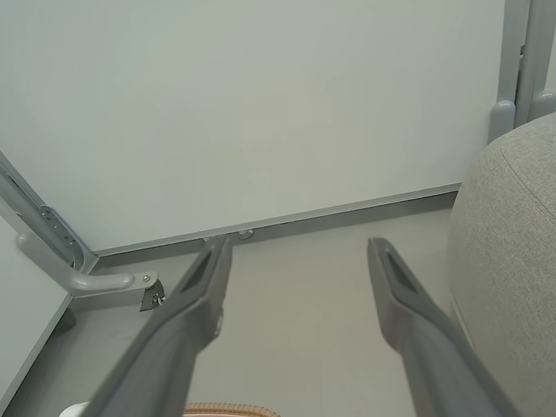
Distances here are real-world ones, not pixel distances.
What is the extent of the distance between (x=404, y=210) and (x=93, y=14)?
70.1 centimetres

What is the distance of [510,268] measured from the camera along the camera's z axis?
0.933 feet

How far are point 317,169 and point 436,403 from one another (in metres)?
0.64

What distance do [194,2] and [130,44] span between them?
0.427 feet

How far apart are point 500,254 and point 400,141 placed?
0.38 meters

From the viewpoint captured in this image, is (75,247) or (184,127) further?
(75,247)

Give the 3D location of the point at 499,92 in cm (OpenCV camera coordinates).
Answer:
(37.7, -19.8, 57.4)

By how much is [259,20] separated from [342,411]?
605mm

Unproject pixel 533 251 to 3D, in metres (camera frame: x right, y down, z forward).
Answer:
(0.203, 0.034, 0.263)

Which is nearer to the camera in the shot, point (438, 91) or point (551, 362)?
point (551, 362)

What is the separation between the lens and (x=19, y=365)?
24.93 inches

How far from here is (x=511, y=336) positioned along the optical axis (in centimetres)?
27.7

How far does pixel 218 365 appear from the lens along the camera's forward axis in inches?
24.37

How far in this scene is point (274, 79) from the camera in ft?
1.93

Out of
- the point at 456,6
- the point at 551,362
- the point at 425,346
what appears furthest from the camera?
the point at 456,6

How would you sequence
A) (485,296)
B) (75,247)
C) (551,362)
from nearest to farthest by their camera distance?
(551,362), (485,296), (75,247)

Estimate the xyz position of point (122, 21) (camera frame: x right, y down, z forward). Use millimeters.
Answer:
(-244, -294, 544)

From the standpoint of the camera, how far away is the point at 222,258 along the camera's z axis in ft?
0.33

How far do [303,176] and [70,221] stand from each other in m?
0.57

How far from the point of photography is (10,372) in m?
0.61

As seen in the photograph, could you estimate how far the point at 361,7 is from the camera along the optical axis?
51.5 cm

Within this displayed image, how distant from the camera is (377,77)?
576 millimetres

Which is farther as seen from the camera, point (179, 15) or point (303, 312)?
point (303, 312)
